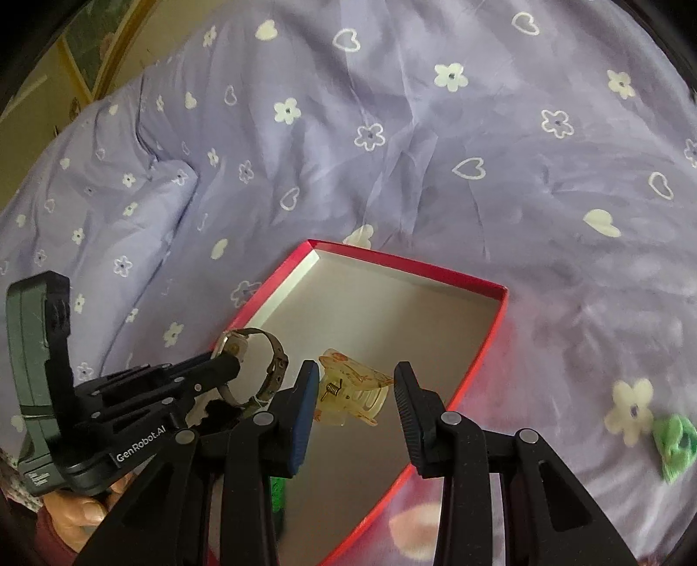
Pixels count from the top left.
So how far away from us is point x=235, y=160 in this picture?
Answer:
It's roughly 41.5 centimetres from the lens.
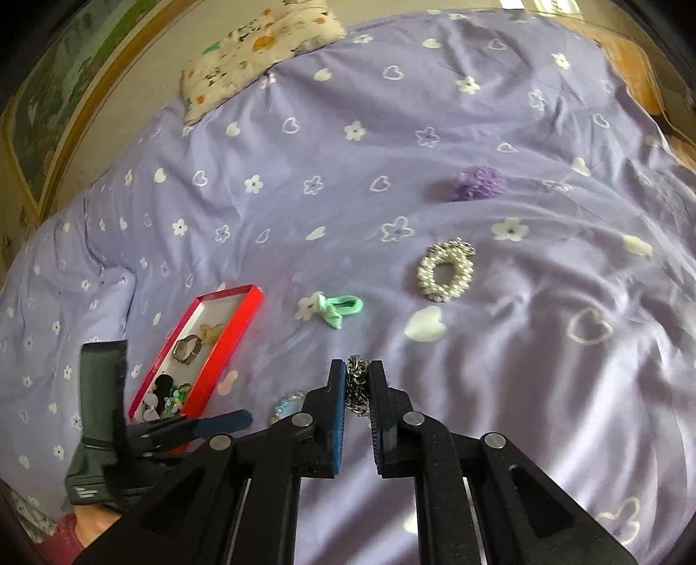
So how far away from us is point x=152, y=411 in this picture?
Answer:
It's roughly 29.3 centimetres from the lens.
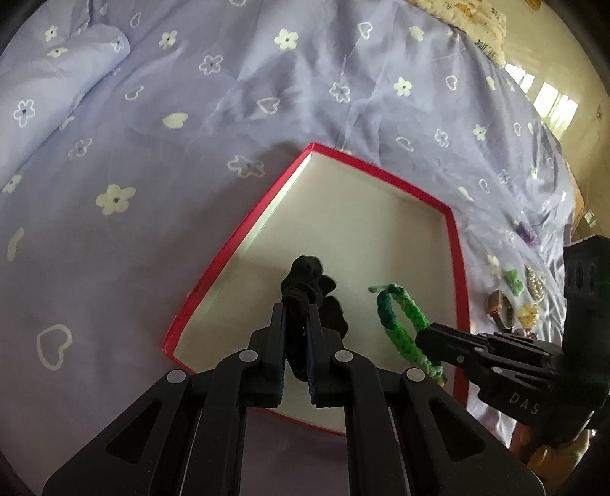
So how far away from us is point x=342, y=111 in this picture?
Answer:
It's roughly 34.8 centimetres from the lens.
